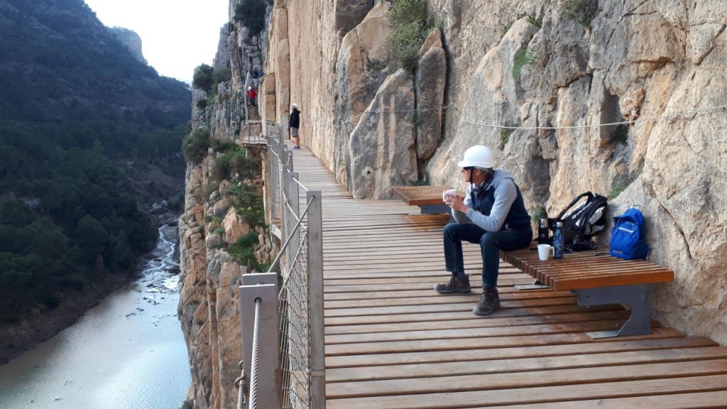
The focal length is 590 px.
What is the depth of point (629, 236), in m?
3.711
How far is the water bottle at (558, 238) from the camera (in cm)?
394.5
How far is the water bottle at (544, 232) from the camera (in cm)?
412.1
